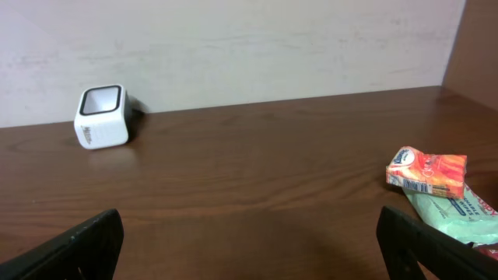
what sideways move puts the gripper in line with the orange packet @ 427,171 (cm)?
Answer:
20.2 centimeters to the right, more or less.
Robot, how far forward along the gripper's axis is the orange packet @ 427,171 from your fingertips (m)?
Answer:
0.170 meters in the pointing direction.
